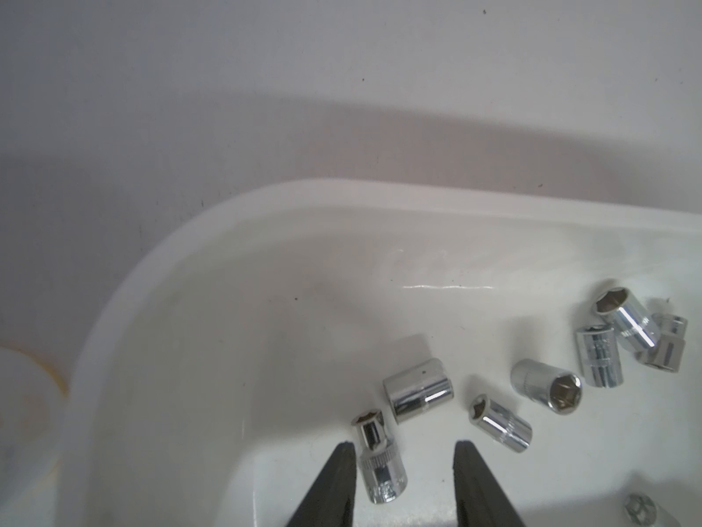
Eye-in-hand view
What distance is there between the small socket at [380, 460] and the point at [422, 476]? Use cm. 2.3 cm
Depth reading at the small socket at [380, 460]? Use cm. 12.2 cm
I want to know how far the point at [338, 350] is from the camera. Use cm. 12.8 cm
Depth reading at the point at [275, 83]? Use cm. 14.0 cm
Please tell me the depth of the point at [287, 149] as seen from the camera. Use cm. 13.8 cm
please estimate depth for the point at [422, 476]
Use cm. 12.6 cm
